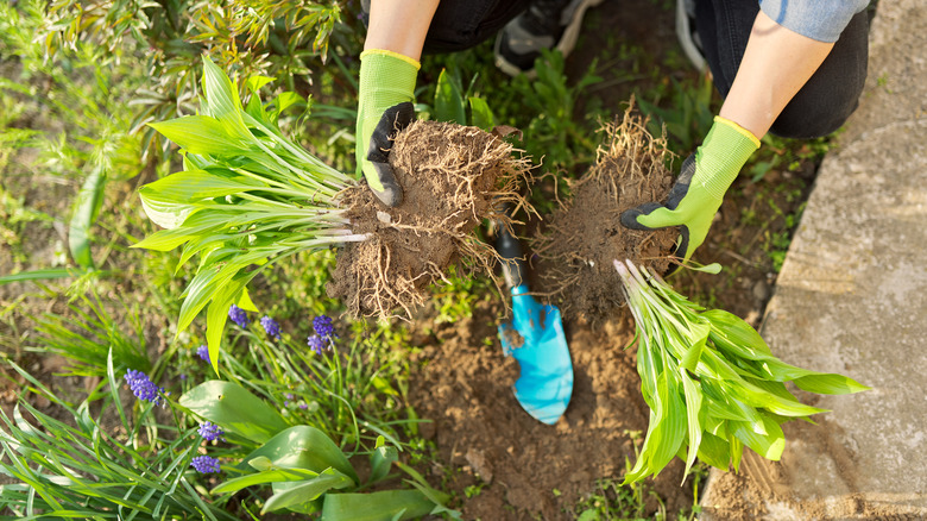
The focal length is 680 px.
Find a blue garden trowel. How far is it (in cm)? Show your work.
Location: (534, 340)
Edge pixels: (503, 226), (555, 421)
Size in pixels = √((555 − 503)² + (421 − 226)²) = 202 px
Real size ≈ 27.1 cm
Depth = focal length × real size / size in pixels = 680 × 27.1 / 202 = 91.2 cm
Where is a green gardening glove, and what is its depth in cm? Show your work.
Location: (383, 117)
Edge pixels: (378, 198), (388, 51)
Size in pixels = √((388 − 378)² + (198 − 51)²) = 147 px
Real size ≈ 16.7 cm
Depth = focal length × real size / size in pixels = 680 × 16.7 / 147 = 77.3 cm
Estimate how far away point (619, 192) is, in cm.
80.9
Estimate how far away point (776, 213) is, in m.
0.962
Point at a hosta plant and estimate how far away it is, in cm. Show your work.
Location: (317, 205)
Edge pixels: (143, 201), (517, 198)
Size in pixels = √((517 − 143)² + (201 − 198)²) = 374 px
Real size ≈ 41.5 cm
Depth = focal length × real size / size in pixels = 680 × 41.5 / 374 = 75.5 cm
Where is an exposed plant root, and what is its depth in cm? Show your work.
Location: (599, 221)
Edge pixels: (566, 312), (647, 121)
Size in pixels = √((647 − 566)² + (312 − 121)²) = 207 px
Real size ≈ 25.2 cm
Depth = focal length × real size / size in pixels = 680 × 25.2 / 207 = 82.8 cm
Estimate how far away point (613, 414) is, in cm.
88.1
